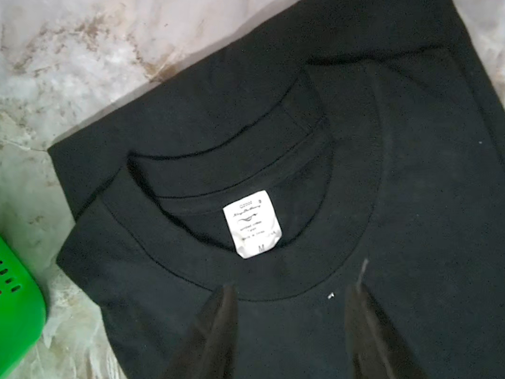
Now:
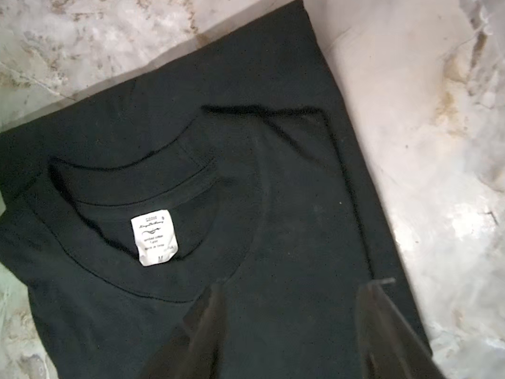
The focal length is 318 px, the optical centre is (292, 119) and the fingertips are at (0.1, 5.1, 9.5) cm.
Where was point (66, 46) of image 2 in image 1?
[31, 102]
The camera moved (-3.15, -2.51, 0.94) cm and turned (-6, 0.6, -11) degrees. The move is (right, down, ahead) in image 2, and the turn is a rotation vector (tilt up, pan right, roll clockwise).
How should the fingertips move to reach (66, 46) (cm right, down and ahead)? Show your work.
Match in image 1: (31, 102)
Lens distortion: small
Corrected for the turn = (31, 102) rotated by (6, -0.6, 11) degrees = (32, 17)
Shift in x = 32 - 66 = -34 px
Pixels from centre = 32 - 292 = -260 px
Depth = (focal length * move right - pixels from centre * move ahead) / shift = (318 * (-3.15) - (-260) * 0.94) / (-34) = (-1001.7 - (-244.4)) / (-34) = -757.3 / (-34) = 22.3 cm
Right of the camera: about -15.9 cm
Down from the camera: about -4.8 cm
From the fingertips = (right, down, depth) - fingertips = (-15.9, -4.8, 22.3) - (0.1, 5.1, 9.5) = (-16.0, -9.9, 12.8) cm
Between the fingers? no
